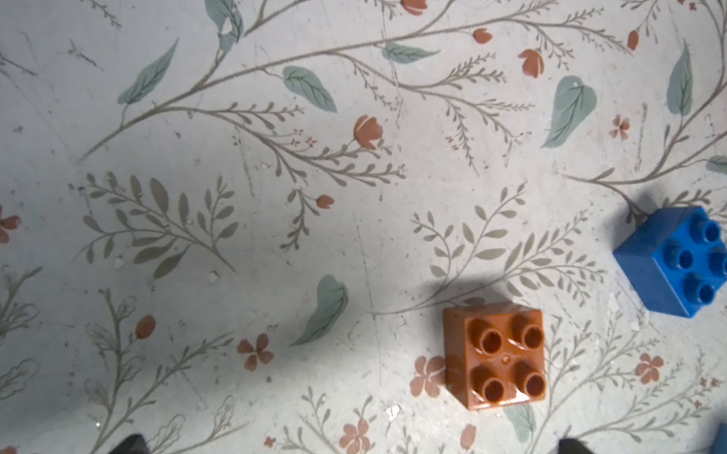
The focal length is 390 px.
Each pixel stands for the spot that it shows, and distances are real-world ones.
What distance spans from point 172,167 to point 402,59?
0.310ft

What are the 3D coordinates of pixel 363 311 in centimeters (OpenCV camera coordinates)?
(0.0, 3.1, 15.0)

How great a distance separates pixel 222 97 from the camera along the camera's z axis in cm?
14.2

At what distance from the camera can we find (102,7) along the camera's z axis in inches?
5.33

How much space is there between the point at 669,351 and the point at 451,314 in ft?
0.37

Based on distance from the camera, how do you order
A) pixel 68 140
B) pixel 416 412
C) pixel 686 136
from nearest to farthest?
pixel 68 140
pixel 416 412
pixel 686 136

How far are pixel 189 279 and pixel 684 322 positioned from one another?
0.710 feet

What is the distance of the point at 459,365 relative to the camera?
0.14 metres

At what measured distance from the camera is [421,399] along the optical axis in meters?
0.15

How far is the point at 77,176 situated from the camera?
13.2 centimetres

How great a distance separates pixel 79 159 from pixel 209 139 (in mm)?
43

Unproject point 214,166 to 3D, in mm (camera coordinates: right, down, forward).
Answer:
(-54, -20, 141)

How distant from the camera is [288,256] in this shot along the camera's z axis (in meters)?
0.14

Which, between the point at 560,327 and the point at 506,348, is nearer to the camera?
the point at 506,348

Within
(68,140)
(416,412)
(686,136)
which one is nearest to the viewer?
(68,140)

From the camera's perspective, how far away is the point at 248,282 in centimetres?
14.2

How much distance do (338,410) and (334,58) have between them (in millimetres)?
126

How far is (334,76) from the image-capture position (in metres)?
0.15

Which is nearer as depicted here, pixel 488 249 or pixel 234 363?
pixel 234 363

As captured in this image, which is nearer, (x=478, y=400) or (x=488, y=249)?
(x=478, y=400)

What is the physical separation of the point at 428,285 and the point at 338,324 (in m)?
0.04

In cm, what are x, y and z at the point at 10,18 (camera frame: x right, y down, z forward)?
(-11.6, -6.4, 13.0)

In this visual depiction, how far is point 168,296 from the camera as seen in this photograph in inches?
5.37
